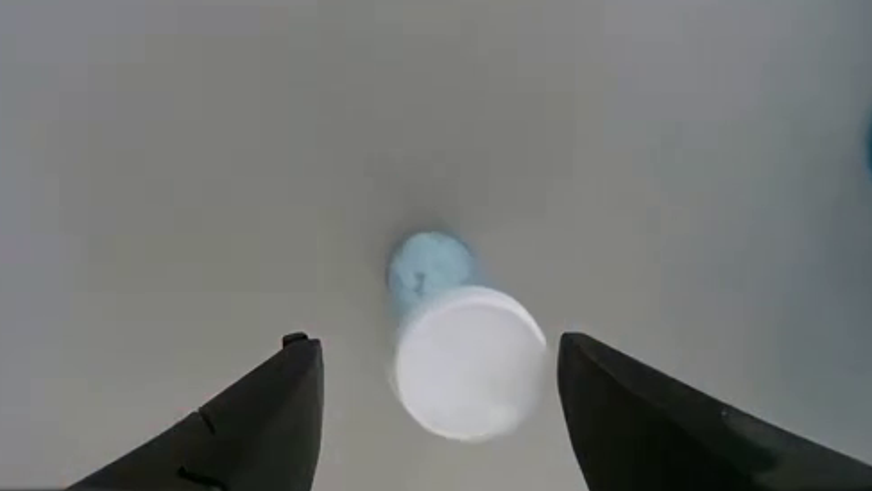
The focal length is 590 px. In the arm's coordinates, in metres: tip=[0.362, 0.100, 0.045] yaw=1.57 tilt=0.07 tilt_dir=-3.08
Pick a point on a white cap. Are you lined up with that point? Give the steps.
White cap: at (470, 364)
Spot straight below the gripper: (456, 368)
Gap right in the image ≈ 0.001 m
Gap up in the image ≈ 0.005 m
Image right, in the arm's axes = (cos(yaw), sin(yaw)) = (cos(1.57), sin(1.57)) = (0.001, 1.000)
Image up, in the arm's axes = (-sin(yaw), cos(yaw)) = (-1.000, 0.001)
Move = gap right * image right + gap up * image up = 0.001 * (0.001, 1.000) + 0.005 * (-1.000, 0.001) = (-0.005, 0.001) m
Target = tip + move = (0.362, 0.100) + (-0.005, 0.001) = (0.357, 0.101) m
Distance to move = sqrt((-0.005)^2 + 0.001^2) = 0.005 m
Lined up (within 0.02 m)? 0.005 < 0.02, so yes
